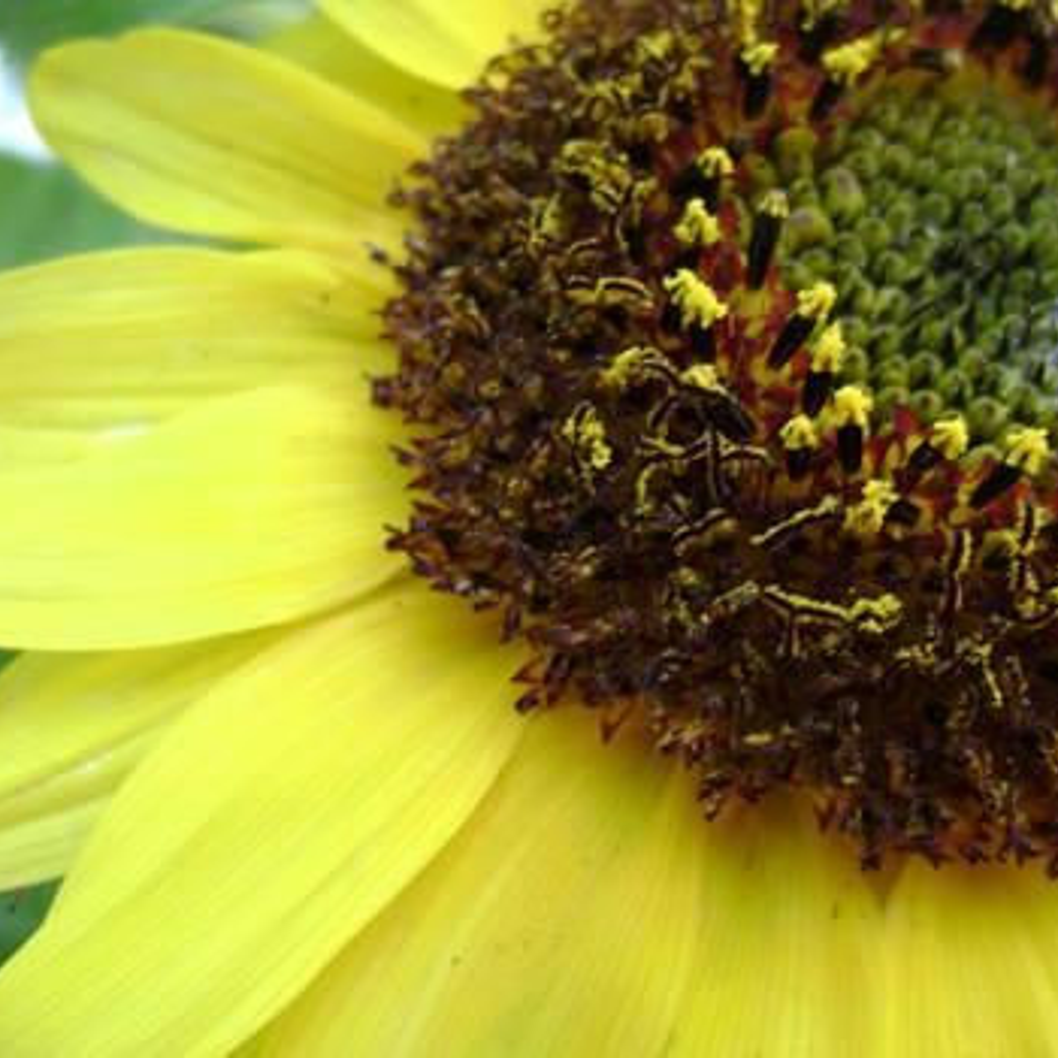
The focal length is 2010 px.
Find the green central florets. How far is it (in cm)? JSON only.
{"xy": [999, 270], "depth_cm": 17.5}
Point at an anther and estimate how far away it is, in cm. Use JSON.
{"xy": [766, 237], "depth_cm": 16.8}
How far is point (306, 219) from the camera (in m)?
0.18
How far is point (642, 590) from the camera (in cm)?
15.4
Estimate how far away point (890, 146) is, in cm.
18.3
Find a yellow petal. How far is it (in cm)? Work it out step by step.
Position in the image: (222, 140)
Edges: (28, 86), (391, 185)
Size in the image = √((391 − 28)² + (185 − 86)²) = 376 px
Actual size ≈ 3.4 cm
Depth = focal length × actual size / size in the image = 2010 × 3.4 / 376 = 18.2 cm
